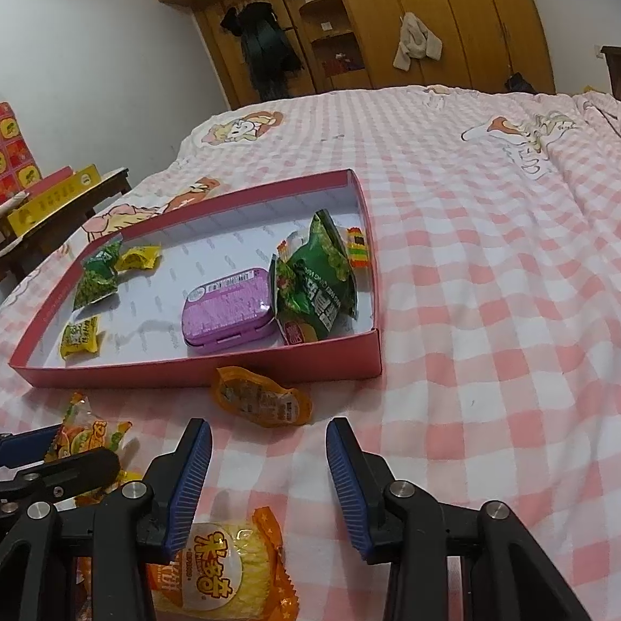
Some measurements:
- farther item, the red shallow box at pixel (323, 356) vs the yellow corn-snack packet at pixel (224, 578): red shallow box
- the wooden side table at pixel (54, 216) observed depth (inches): 38
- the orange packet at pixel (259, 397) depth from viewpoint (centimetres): 14
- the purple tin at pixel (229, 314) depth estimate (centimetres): 18
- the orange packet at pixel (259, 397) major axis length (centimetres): 5
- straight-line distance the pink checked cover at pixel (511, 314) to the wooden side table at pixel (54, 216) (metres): 1.31
